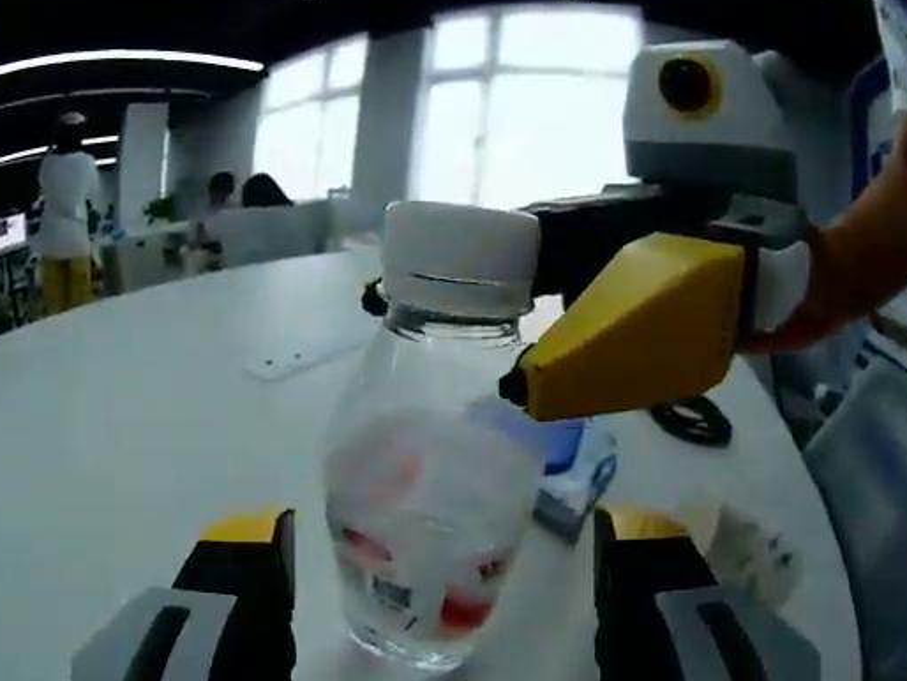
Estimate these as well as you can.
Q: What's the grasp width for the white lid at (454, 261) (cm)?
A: 2.0 cm.
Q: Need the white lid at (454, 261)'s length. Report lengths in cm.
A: 3.0 cm.
